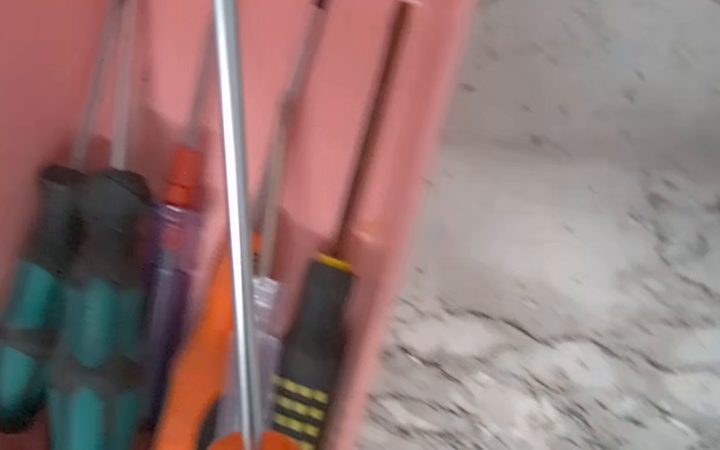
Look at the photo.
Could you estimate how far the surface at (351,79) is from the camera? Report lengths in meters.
Its depth is about 0.238 meters.
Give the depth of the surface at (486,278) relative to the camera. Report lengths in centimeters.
Roughly 23.8 centimeters from the viewpoint.
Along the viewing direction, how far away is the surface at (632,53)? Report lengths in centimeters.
It's roughly 23.9 centimeters from the lens.
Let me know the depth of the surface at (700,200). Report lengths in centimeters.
Roughly 23.7 centimeters from the viewpoint.
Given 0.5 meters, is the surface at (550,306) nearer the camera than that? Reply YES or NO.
YES
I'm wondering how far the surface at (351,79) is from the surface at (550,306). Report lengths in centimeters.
Estimated: 10.6 centimeters.
